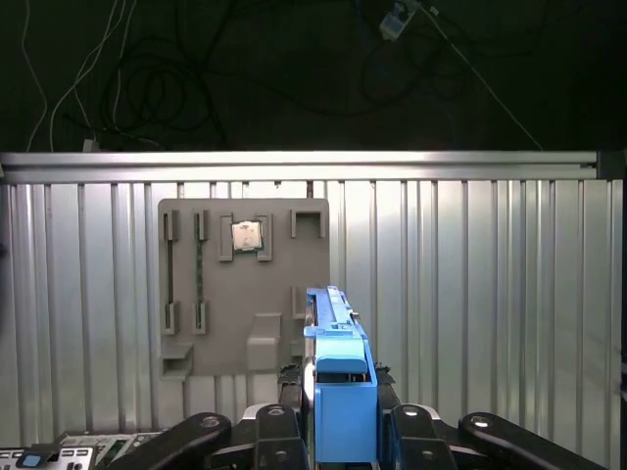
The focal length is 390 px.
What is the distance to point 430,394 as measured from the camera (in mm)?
498

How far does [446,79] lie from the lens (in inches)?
51.57

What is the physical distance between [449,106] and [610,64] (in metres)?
0.605

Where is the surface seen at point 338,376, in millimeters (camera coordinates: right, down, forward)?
(9, 48, 135)

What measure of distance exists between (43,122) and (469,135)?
1416 mm

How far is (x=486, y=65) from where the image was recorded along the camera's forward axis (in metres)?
1.318

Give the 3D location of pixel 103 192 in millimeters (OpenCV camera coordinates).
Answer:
(-253, -57, 464)

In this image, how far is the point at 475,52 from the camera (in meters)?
1.312

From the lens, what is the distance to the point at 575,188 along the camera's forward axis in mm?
502

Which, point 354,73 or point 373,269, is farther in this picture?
point 354,73

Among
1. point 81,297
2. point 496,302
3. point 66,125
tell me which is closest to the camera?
point 81,297

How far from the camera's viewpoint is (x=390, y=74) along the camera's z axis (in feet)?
4.246

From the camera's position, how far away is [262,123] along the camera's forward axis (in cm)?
127.3

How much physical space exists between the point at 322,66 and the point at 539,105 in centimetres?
76.7

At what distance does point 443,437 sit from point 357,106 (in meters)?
1.291

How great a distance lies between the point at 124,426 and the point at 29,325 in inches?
6.64

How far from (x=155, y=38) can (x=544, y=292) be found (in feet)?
4.318

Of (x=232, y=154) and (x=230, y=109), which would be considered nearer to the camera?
(x=232, y=154)

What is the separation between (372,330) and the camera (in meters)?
0.491

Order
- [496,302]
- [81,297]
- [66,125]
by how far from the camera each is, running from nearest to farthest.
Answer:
[81,297] → [496,302] → [66,125]

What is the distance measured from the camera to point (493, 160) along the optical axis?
0.493 metres

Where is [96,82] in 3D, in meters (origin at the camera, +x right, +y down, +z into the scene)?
(-0.703, -0.510, 1.244)

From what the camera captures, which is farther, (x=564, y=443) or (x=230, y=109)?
(x=230, y=109)
